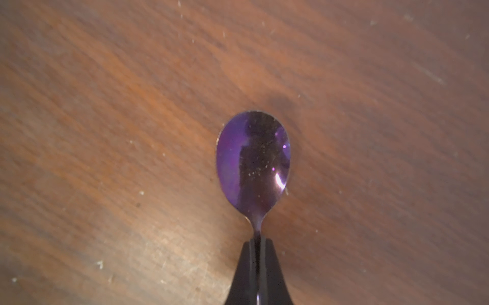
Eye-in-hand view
The dark purple spoon at (253, 144) is approximately 4 cm in width.
From the lens, the dark purple spoon at (253, 144) is about 9 cm away.
